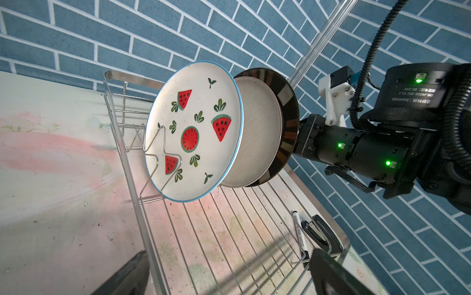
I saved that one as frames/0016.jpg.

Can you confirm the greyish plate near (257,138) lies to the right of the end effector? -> Yes
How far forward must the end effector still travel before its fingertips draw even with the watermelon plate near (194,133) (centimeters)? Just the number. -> 19.6
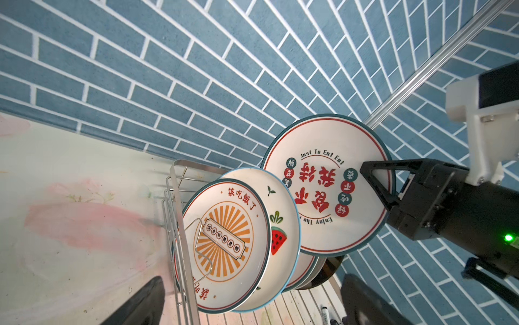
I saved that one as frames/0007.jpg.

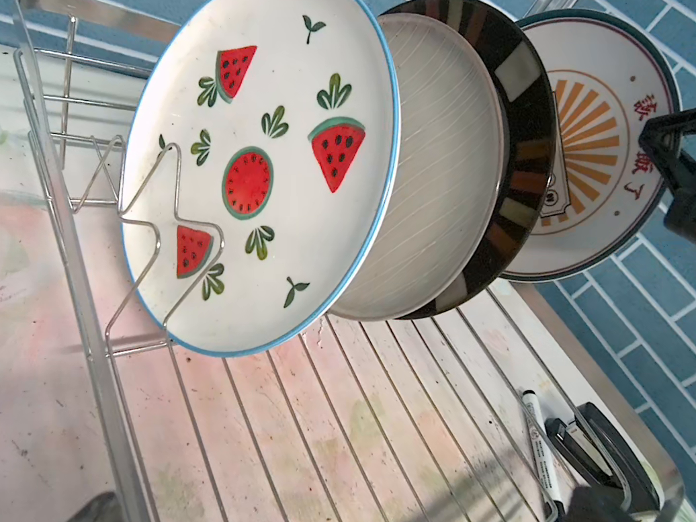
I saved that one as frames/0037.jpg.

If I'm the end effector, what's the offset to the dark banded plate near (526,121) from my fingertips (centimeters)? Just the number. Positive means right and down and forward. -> (11.5, -2.8, 21.5)
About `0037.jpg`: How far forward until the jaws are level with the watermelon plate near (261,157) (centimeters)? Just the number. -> 19.6
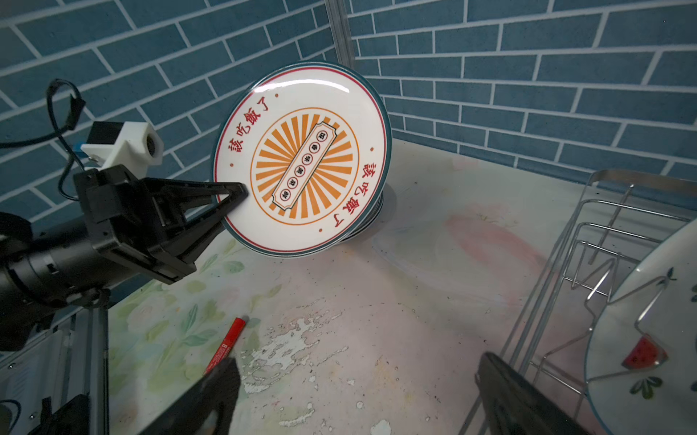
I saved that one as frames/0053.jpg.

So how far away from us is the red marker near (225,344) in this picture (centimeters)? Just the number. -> 34.1
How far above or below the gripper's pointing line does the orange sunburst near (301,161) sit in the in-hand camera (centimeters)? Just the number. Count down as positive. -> -3.4
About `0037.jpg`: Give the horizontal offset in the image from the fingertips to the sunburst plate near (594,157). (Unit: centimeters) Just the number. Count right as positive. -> 16.6
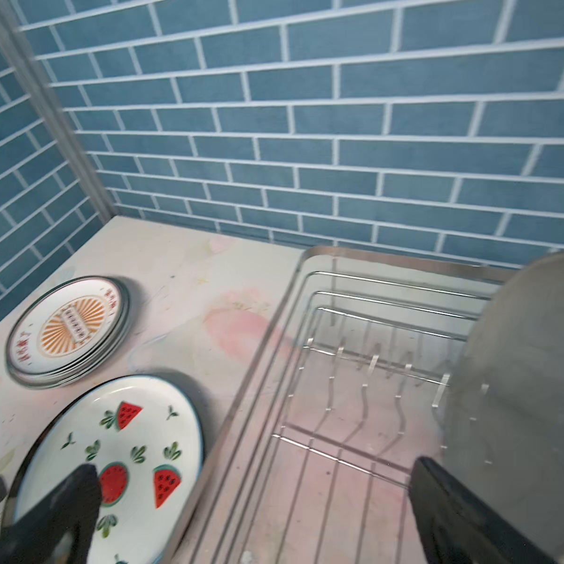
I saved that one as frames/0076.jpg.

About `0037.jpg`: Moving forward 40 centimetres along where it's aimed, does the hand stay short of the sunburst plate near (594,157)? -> No
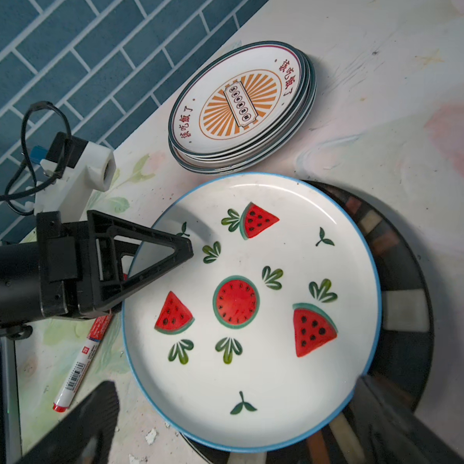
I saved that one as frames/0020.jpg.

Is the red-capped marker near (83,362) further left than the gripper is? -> Yes
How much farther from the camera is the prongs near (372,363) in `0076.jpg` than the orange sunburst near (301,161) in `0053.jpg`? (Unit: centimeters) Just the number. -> 16.0
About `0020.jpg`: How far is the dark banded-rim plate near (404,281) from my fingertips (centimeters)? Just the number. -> 15.2
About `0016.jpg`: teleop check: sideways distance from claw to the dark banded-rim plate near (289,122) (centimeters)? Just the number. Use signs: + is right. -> 10.3
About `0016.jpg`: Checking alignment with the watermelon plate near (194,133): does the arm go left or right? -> left
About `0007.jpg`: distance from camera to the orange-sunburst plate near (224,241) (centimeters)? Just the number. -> 28.5
